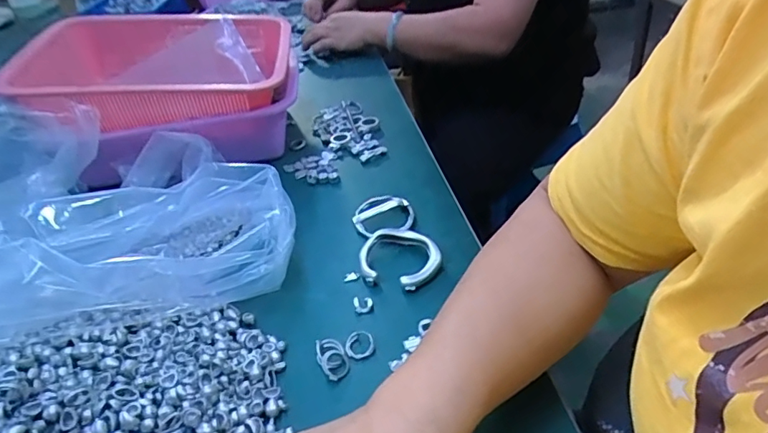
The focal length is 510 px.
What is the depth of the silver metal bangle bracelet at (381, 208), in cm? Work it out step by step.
Edges: (352, 221), (413, 209)
Physical size ≈ 6.1 cm
Apparent size = √((413 − 352)² + (221 − 209)²) = 62 px
Distance = focal length × physical size ÷ apparent size = 510 × 6.1 ÷ 62 = 50.2 cm
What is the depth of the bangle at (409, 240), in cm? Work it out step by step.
Edges: (358, 259), (442, 259)
Physical size ≈ 7.4 cm
Apparent size = 442 − 358 = 84 px
Distance = focal length × physical size ÷ apparent size = 510 × 7.4 ÷ 84 = 44.9 cm
